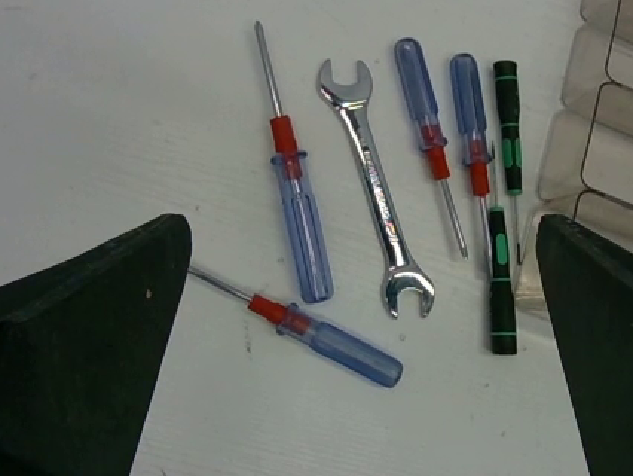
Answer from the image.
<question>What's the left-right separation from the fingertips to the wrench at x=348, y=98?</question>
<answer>0.018 m to the left</answer>
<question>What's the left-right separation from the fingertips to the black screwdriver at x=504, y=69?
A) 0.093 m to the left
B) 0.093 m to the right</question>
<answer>B</answer>
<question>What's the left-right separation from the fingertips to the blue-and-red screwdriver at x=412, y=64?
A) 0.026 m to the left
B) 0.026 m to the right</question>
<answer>B</answer>
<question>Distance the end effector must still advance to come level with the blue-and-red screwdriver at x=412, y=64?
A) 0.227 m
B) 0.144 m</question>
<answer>A</answer>
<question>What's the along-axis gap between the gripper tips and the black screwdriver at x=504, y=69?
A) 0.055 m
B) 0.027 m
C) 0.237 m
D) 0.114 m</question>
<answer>C</answer>
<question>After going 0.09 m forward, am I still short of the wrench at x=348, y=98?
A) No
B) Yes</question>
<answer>B</answer>
